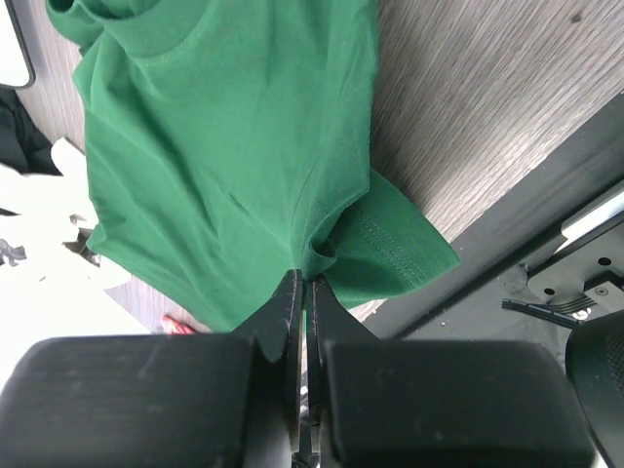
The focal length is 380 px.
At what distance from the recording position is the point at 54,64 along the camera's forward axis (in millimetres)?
435

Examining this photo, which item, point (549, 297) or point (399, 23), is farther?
point (549, 297)

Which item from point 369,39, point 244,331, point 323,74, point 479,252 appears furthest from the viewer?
point 479,252

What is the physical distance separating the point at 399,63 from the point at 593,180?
0.132 m

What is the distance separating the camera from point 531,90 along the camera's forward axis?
19.5cm

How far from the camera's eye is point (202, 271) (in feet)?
1.576

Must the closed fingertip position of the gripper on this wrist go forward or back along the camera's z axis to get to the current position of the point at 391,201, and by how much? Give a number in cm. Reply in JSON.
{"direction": "forward", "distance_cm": 4.2}

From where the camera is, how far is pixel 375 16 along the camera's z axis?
0.675ft

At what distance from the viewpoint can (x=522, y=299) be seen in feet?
0.894

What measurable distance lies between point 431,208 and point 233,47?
17.2 cm

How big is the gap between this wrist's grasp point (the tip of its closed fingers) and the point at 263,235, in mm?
248

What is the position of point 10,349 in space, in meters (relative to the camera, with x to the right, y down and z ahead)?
(-0.661, 0.253, 0.824)

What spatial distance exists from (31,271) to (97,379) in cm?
77.3

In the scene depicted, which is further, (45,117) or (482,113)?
(45,117)

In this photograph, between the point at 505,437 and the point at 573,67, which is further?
the point at 573,67

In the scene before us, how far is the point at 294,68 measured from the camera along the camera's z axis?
0.250 m

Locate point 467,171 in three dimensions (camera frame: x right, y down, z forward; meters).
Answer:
(0.097, -0.040, 0.241)

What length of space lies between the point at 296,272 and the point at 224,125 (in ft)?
0.702

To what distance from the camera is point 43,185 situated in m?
0.565

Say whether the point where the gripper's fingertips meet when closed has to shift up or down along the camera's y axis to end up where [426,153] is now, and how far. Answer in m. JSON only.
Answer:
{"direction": "up", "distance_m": 0.070}

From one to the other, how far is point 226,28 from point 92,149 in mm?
279

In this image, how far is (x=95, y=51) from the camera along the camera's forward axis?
30.9 centimetres

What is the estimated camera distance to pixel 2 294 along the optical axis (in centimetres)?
87.6

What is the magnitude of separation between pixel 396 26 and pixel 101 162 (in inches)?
14.43

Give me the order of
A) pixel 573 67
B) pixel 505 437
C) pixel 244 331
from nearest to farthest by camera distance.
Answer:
1. pixel 505 437
2. pixel 244 331
3. pixel 573 67

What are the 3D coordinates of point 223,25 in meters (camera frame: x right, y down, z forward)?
(-0.055, -0.126, 0.230)

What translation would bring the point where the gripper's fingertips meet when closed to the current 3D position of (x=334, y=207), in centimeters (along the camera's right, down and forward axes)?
(1.2, -2.9, 1.8)
